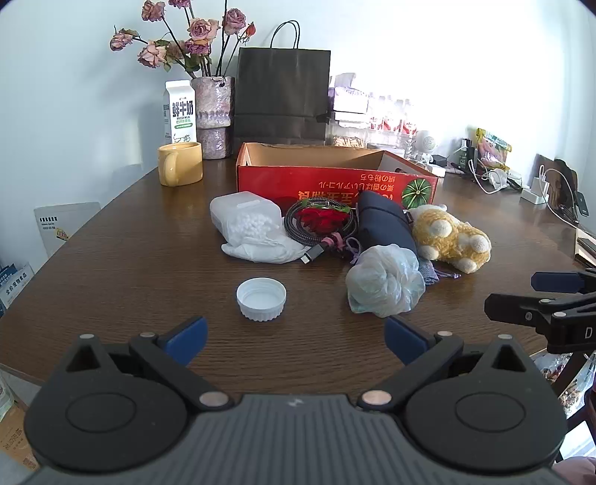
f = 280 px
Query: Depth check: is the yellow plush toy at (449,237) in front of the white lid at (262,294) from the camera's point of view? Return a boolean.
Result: False
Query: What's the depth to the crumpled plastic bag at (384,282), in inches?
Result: 8.3 inches
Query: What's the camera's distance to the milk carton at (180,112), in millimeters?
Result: 615 millimeters
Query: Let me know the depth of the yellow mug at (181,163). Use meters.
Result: 0.499 meters
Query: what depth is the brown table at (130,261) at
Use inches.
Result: 11.1 inches
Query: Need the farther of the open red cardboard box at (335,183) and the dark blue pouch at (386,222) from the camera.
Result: The open red cardboard box
